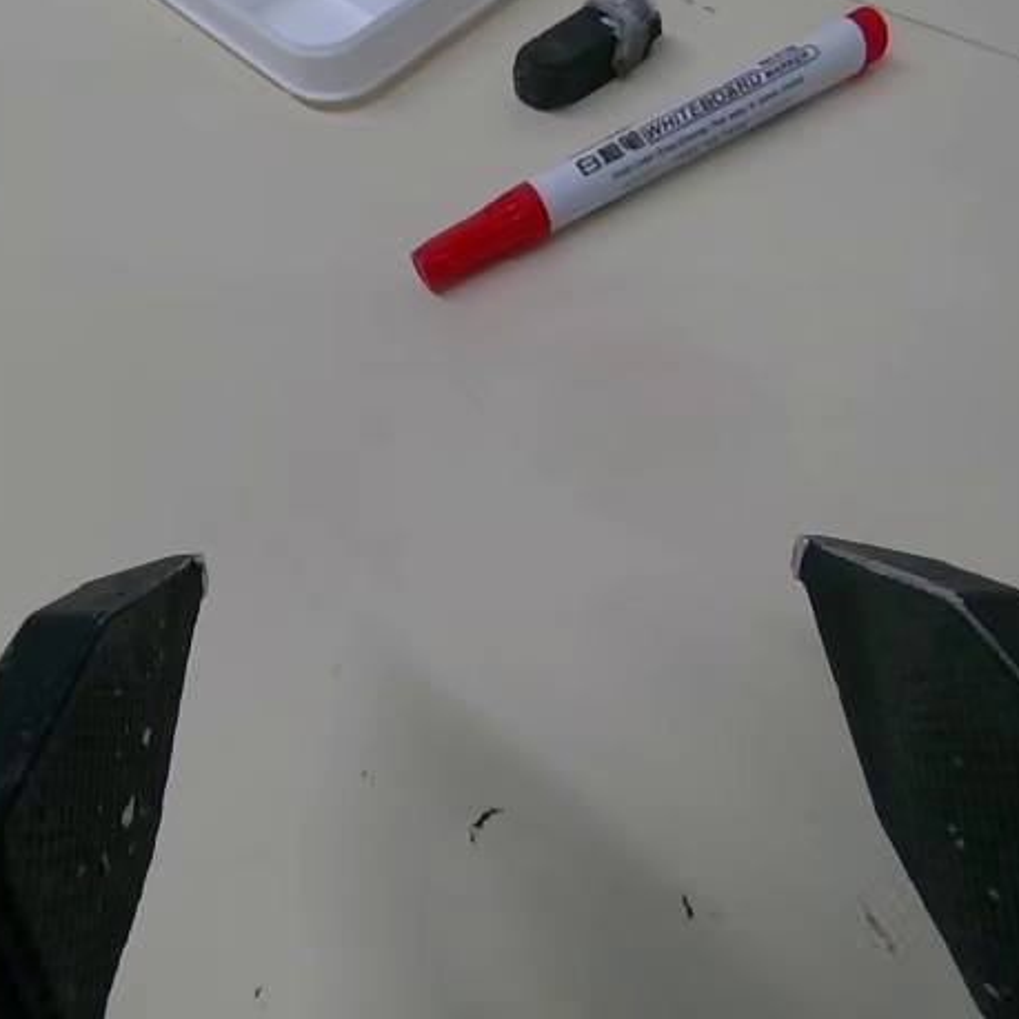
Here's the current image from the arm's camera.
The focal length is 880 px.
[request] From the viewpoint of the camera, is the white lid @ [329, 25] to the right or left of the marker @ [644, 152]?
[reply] Left.
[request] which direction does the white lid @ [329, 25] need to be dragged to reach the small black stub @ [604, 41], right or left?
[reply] Right.
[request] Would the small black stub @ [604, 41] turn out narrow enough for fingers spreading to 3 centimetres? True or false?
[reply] True.
